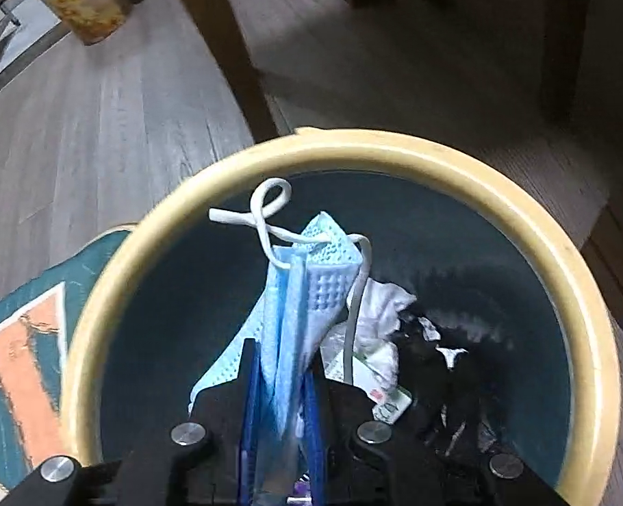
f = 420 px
The distance between the lens and the light blue face mask at pixel (294, 311) is 98 millimetres.
The Euclidean distance from the point at (222, 187) to the light blue face mask at pixel (294, 311) measures 138 millimetres.
From where the picture was taken, the point at (180, 218) is about 221 millimetres away.
The distance from the camera to the point at (582, 295) comes out to 139 millimetres.
